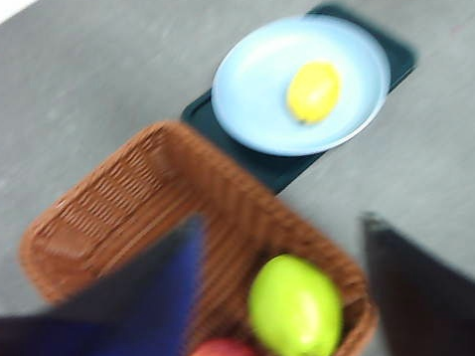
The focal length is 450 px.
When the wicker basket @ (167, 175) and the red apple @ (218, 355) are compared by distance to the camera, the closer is the red apple.
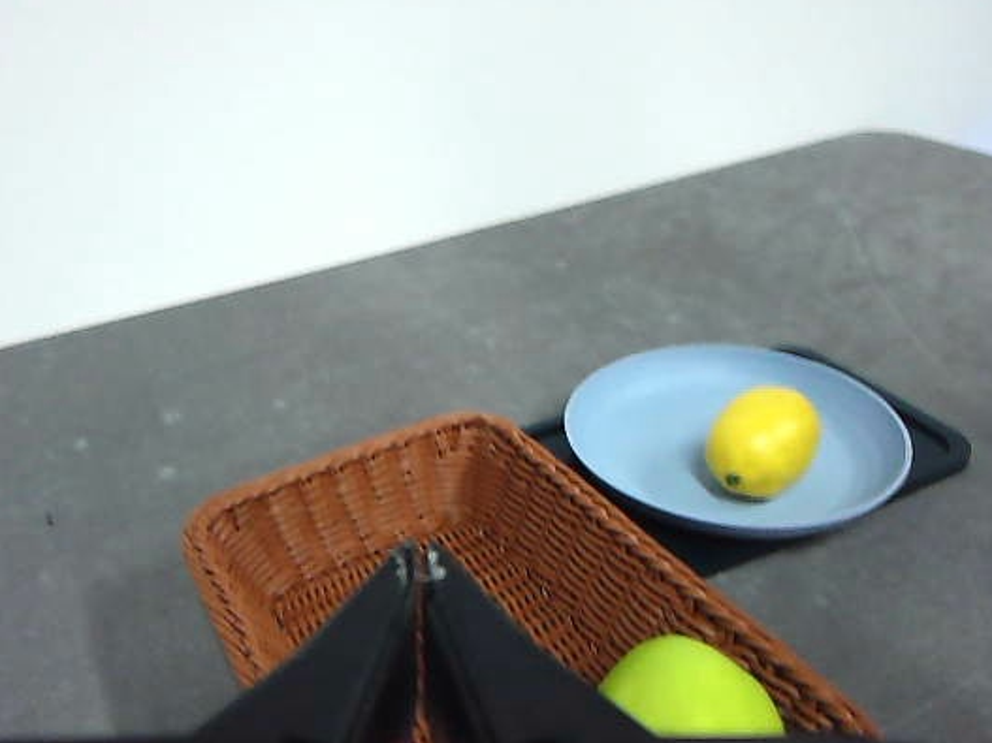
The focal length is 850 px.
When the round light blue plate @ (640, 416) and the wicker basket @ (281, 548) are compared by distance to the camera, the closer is the wicker basket.
